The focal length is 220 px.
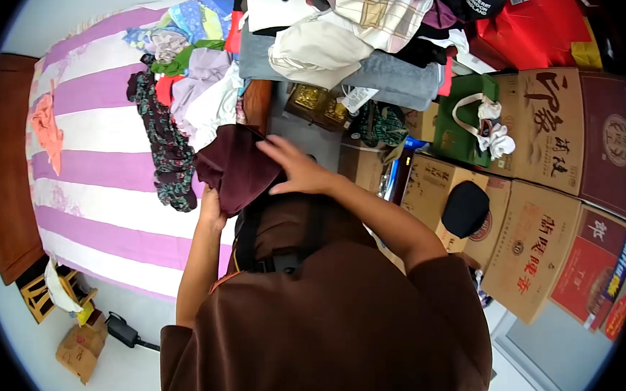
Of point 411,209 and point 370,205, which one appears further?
point 411,209

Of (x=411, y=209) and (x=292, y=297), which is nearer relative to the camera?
(x=292, y=297)

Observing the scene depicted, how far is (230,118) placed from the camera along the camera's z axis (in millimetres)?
756

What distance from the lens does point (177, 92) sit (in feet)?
2.09

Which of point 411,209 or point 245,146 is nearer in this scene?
point 245,146

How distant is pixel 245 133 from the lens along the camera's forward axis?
518mm

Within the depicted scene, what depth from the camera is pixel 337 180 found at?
1.372ft

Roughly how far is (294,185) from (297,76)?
0.988 feet

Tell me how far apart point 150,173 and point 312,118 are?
86.4 centimetres

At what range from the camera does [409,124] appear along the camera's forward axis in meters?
0.98

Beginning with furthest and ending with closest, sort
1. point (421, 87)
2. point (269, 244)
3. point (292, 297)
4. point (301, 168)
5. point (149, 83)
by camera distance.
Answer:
point (149, 83) → point (421, 87) → point (301, 168) → point (269, 244) → point (292, 297)

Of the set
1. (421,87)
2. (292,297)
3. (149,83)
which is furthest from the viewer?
(149,83)

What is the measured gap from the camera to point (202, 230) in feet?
1.38

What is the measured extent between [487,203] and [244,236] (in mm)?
880

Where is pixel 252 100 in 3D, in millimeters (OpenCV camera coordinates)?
(-239, -374, 795)

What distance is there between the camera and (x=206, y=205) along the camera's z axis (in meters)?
0.42

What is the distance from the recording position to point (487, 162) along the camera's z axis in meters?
0.69

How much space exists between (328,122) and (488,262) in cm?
100.8

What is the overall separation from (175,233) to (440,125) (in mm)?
1410

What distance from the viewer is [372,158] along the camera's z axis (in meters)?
1.10

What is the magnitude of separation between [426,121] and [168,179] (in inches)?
47.86

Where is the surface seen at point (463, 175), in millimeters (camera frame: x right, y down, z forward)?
(516, -64, 629)

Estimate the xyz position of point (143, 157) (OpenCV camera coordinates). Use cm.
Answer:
(-80.2, -16.9, 81.2)
